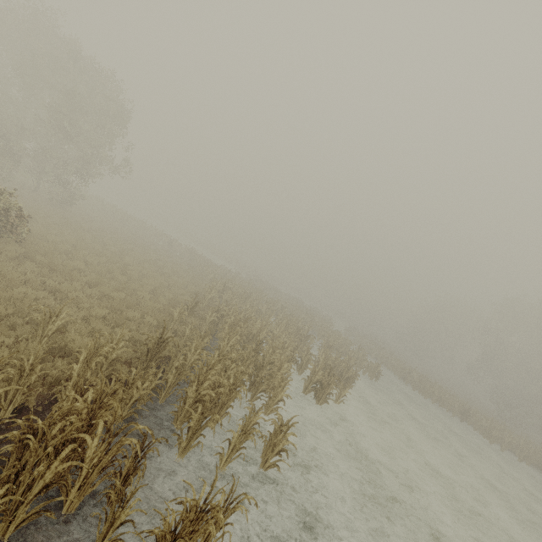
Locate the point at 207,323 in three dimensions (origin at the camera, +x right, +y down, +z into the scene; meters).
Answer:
(-3.19, 2.64, 13.71)

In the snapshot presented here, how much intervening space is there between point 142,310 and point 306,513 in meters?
9.28

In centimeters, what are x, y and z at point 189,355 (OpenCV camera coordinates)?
(-271, 279, 898)

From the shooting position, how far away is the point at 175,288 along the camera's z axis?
1792cm

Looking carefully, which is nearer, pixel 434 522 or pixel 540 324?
pixel 434 522

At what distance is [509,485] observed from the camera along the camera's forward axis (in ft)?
54.0

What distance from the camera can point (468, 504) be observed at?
1182cm

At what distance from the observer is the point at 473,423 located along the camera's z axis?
27.4m

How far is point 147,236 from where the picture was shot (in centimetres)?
3350

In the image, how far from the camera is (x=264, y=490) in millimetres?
6801

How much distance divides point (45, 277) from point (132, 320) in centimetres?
379

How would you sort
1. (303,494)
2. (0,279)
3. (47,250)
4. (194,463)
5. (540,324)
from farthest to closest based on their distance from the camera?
1. (540,324)
2. (47,250)
3. (0,279)
4. (303,494)
5. (194,463)

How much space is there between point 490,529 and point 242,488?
11.5 meters

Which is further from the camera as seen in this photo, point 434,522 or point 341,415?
point 341,415

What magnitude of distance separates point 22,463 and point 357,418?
46.8ft

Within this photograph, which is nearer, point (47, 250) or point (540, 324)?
point (47, 250)

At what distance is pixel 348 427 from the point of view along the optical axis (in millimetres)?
12859

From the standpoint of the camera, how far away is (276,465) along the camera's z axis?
706 centimetres

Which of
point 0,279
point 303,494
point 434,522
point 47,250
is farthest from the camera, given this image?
point 47,250

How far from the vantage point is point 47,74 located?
831 inches

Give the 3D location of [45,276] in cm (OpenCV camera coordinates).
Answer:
(-889, 22, 1067)
